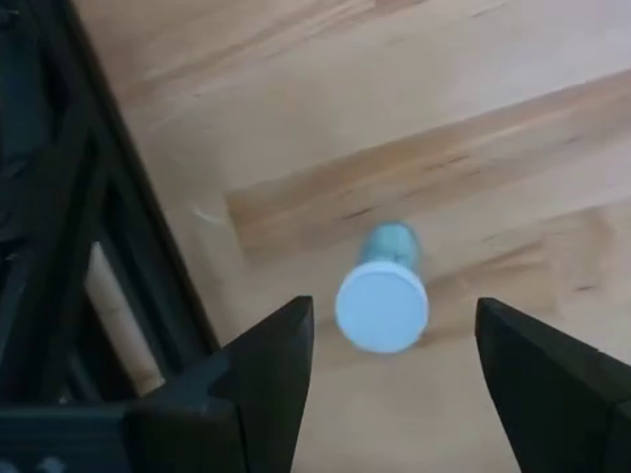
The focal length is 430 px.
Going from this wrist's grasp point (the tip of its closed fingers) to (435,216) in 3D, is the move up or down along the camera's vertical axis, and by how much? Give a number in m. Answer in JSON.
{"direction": "up", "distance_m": 0.028}

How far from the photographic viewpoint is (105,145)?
0.541ft

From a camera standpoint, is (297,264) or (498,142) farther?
(297,264)

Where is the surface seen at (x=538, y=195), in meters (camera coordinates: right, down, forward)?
(0.085, -0.016, 0.156)

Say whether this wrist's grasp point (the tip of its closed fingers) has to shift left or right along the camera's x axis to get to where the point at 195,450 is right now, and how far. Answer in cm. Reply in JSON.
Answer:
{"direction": "left", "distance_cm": 3.4}

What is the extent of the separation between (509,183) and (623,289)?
6.5 centimetres

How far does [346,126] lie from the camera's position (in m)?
0.163

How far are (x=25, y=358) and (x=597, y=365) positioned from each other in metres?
0.126

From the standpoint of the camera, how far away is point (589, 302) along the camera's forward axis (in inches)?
6.43

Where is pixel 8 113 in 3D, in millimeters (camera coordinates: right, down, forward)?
(-96, -39, 144)

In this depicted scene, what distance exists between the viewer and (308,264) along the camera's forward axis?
18.2 cm

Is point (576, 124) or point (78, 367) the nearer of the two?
point (576, 124)

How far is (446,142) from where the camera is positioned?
15.7cm

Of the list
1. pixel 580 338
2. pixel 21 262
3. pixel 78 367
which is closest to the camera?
pixel 21 262

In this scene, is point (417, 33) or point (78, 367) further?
point (78, 367)

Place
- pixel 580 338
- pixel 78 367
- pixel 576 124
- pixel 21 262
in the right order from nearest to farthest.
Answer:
pixel 21 262 → pixel 576 124 → pixel 580 338 → pixel 78 367

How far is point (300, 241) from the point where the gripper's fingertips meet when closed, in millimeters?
79

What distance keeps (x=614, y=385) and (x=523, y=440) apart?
2.7 centimetres

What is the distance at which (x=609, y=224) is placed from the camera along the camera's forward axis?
0.153 meters

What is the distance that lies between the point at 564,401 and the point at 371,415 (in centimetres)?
14.7

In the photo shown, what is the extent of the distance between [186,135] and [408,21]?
0.096 m

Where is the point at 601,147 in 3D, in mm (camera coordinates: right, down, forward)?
(105, -33, 146)

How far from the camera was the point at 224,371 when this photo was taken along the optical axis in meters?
0.068

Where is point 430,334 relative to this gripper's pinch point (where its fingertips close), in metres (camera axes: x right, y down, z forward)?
(0.029, 0.023, 0.073)

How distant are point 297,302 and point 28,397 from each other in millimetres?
68

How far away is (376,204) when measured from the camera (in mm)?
169

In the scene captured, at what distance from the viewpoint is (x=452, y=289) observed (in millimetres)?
173
